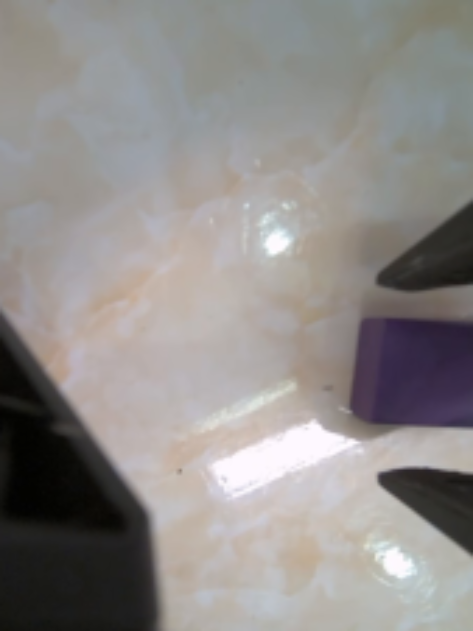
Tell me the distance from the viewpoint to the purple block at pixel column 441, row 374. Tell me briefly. Maybe 9.6 centimeters.
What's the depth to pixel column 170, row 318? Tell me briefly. 10.5 centimeters or so.
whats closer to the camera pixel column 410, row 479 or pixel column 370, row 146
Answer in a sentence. Pretty sure it's pixel column 410, row 479.
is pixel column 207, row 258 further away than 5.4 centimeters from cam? Yes
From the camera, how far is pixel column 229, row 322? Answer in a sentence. Its depth is about 10.7 centimeters.
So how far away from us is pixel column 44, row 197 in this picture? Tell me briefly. Close to 10.3 centimeters.
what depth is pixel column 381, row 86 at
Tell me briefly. Maybe 11.1 centimeters.
